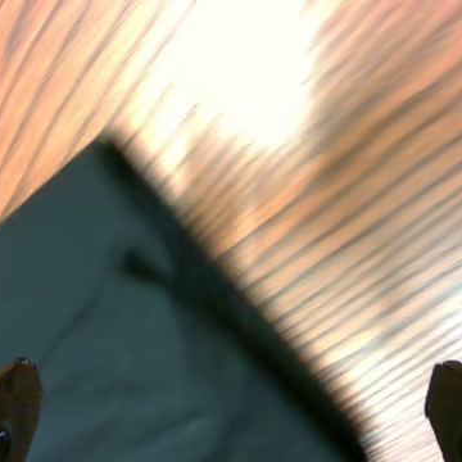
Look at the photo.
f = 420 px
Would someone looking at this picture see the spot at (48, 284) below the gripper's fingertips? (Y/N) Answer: N
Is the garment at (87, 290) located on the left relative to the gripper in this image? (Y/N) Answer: Y
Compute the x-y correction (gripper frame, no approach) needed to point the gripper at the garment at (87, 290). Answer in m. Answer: left by 0.067 m and down by 0.034 m
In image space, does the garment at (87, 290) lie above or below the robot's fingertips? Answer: above
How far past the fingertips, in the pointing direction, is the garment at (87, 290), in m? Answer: 0.089 m
